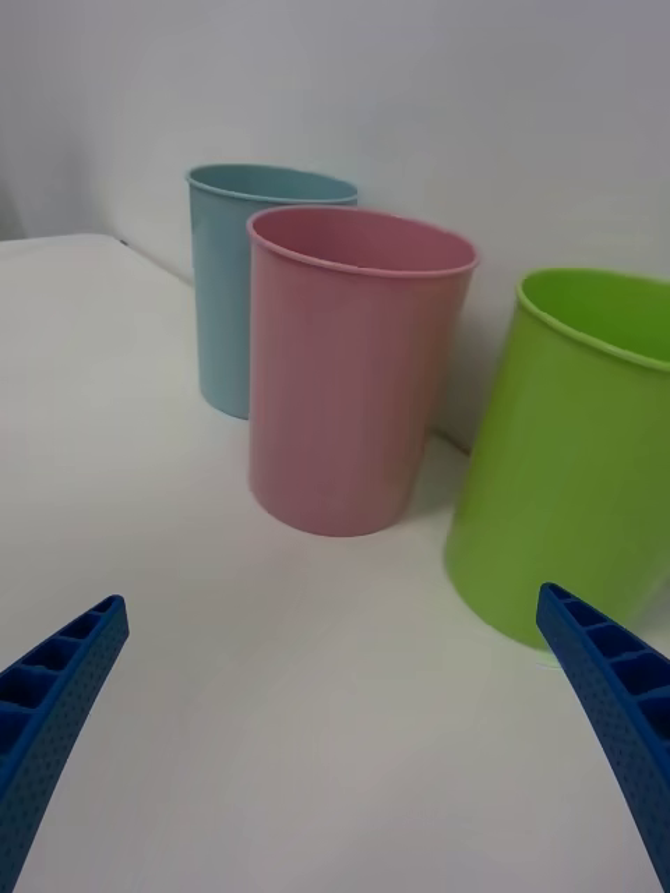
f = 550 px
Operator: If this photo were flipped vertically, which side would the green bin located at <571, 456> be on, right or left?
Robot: right
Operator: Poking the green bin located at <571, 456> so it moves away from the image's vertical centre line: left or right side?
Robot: left
